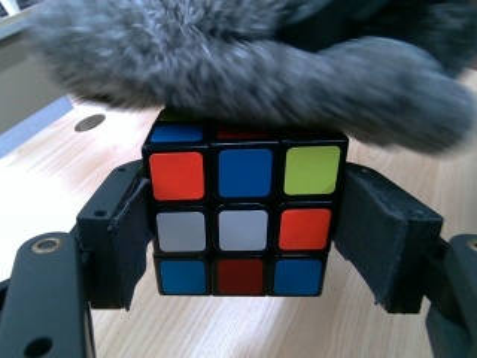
Prompt: How far into the scene is the multicoloured puzzle cube, counting from the camera?
(A) 5.6 cm
(B) 9.7 cm
Response: (B)

Prompt: how wide the multicoloured puzzle cube is?
(A) 5.4 cm
(B) 3.0 cm
(C) 9.7 cm
Response: (A)

